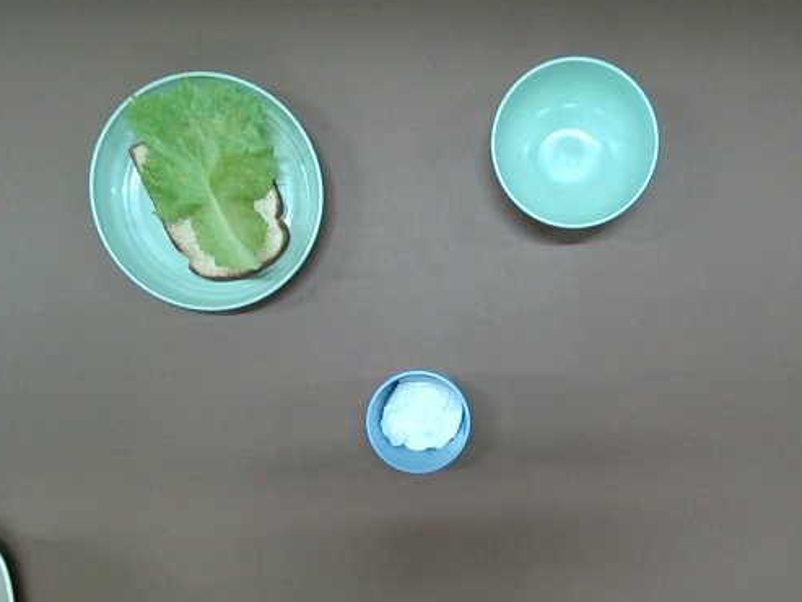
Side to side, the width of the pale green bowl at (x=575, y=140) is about 13.5 centimetres.
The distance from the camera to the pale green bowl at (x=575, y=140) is 54.0 centimetres.
